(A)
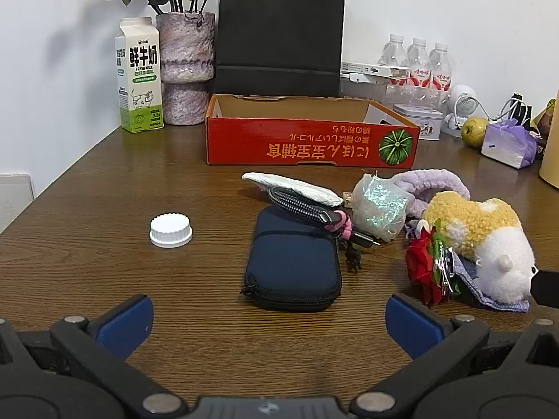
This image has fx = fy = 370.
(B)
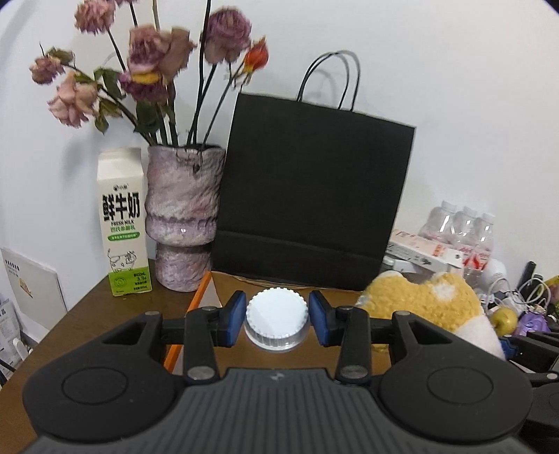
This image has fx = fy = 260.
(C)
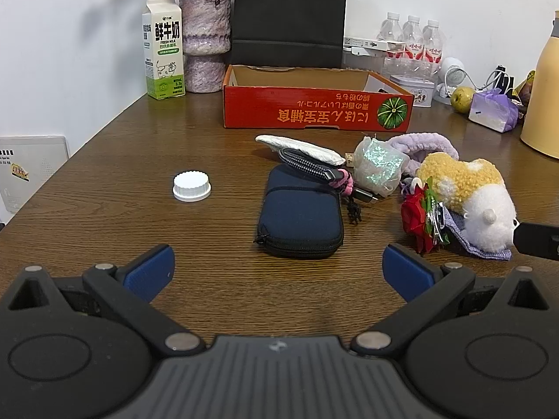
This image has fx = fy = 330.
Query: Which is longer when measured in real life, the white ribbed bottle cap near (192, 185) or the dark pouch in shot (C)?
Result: the dark pouch
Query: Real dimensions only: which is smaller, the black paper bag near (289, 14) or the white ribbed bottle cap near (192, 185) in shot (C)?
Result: the white ribbed bottle cap
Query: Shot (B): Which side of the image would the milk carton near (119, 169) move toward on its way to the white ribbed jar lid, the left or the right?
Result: right
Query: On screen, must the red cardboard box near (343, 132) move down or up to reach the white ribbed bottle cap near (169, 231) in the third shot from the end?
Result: down
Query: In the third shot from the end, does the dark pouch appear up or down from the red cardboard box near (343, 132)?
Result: down
